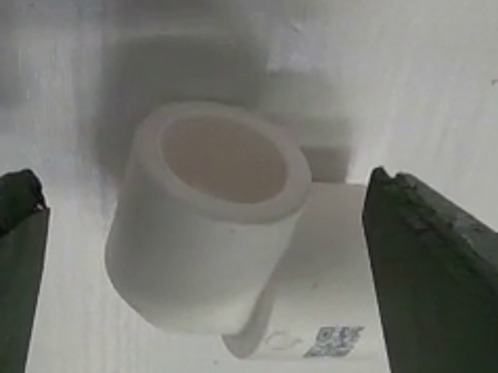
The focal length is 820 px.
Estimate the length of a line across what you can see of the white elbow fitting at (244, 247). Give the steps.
Actual size ≈ 4.7 cm
Edges: (244, 112), (244, 357)
Size in pixels = 357 - 112 = 245 px
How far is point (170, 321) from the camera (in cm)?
14.6
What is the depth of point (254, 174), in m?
0.14
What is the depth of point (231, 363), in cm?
22.8
